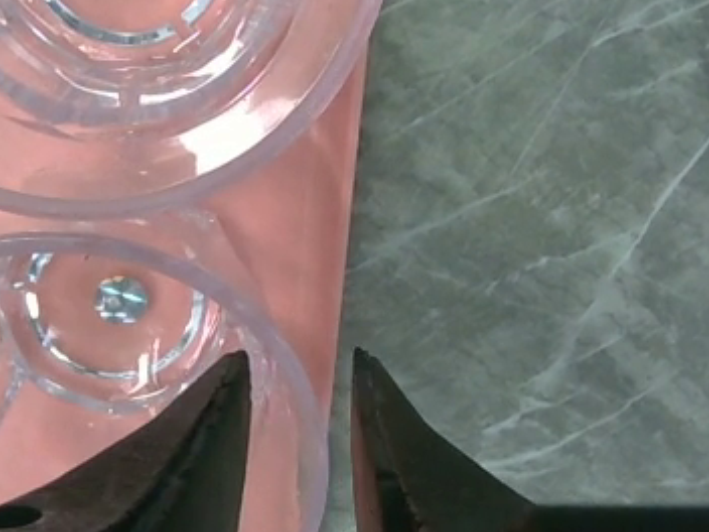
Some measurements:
What distance separates point (x=476, y=289) from the camera (millimeters)? No need to be exact. 229 mm
What distance separates point (x=137, y=307) from the camera (millimeters)? No need to be exact. 206 mm
What distance separates point (x=448, y=246) from the camera (millimeters)? No need to be exact. 223 mm
What distance separates point (x=41, y=414) from the camera (millimeters)? No need to be exact. 211 mm
